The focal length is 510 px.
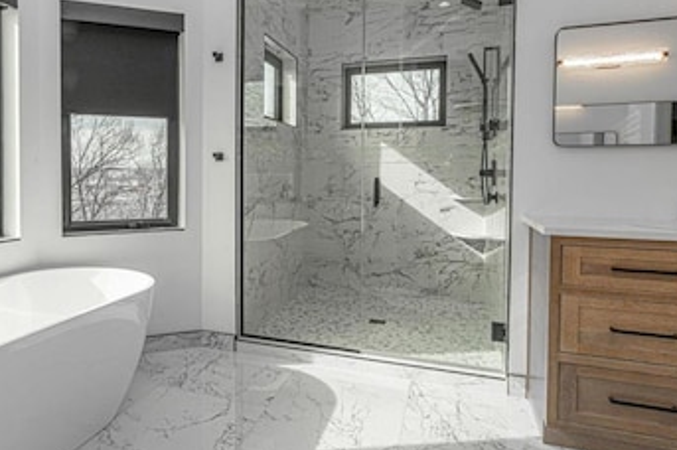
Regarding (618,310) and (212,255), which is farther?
(212,255)

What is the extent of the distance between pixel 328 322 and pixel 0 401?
2362 mm

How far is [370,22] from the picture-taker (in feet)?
12.4

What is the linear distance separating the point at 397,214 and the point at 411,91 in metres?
0.89

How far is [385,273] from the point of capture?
4098 millimetres

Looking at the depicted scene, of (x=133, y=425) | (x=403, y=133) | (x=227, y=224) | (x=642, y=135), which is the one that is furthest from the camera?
(x=403, y=133)

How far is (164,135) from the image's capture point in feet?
9.76

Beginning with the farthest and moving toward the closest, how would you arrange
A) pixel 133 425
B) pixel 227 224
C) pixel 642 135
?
1. pixel 227 224
2. pixel 642 135
3. pixel 133 425

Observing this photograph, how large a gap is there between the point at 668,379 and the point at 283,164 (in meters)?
2.41

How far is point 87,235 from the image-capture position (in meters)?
2.72

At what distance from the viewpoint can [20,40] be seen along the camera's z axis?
7.80 feet

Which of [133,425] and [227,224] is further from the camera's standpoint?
[227,224]

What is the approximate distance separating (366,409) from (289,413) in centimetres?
36

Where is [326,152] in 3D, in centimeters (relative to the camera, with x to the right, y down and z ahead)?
(-13, -57, 401)

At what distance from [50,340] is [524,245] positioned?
2139mm

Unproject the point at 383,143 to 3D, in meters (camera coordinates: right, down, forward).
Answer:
(0.29, -0.62, 3.90)

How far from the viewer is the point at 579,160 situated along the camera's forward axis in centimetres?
261

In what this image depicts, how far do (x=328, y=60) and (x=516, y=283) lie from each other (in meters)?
2.17

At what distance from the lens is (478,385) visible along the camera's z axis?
2848 mm

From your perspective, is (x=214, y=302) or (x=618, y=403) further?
(x=214, y=302)

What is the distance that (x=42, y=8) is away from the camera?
97.5 inches

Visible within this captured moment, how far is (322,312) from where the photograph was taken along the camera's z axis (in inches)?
150

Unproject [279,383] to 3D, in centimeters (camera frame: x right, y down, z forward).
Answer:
(-34, 81, 271)
